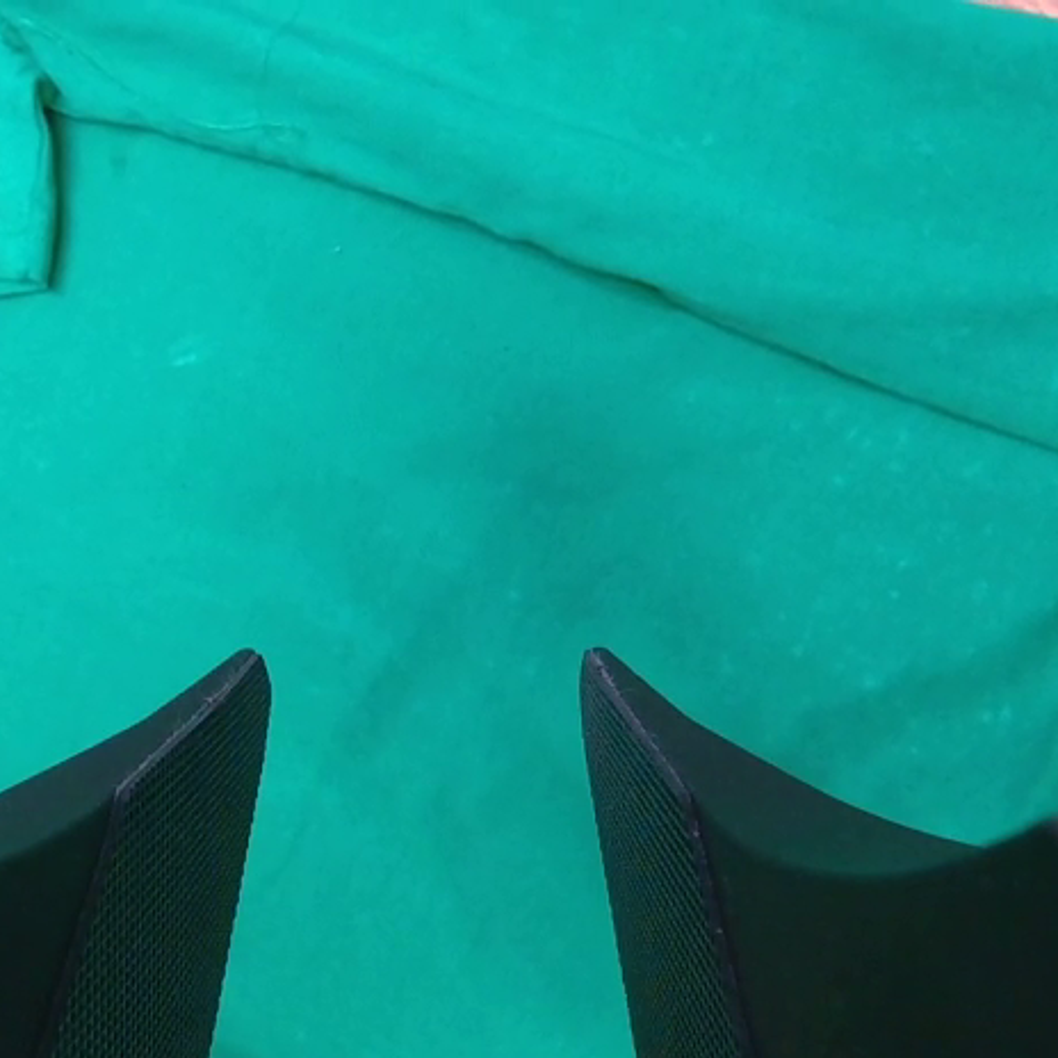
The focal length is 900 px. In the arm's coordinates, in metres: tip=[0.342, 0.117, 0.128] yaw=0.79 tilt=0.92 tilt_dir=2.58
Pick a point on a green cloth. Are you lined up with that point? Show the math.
Green cloth: at (785, 411)
Spot straight below the gripper: (543, 626)
Gap right in the picture ≈ 0.065 m
Gap up in the picture ≈ 0.058 m
Picture right, in the arm's axes = (cos(yaw), sin(yaw)) = (cos(0.79), sin(0.79)) = (0.704, 0.710)
Picture up, in the arm's axes = (-sin(yaw), cos(yaw)) = (-0.710, 0.704)
Move = gap right × picture right + gap up × picture up = 0.065 × (0.704, 0.710) + 0.058 × (-0.710, 0.704) = (0.005, 0.087) m
New position = tip + move = (0.342, 0.117) + (0.005, 0.087) = (0.347, 0.204) m
Distance to move = √(0.005² + 0.087²) = 0.087 m
Lined up (within 0.02 m)? 0.087 ≥ 0.02, so no
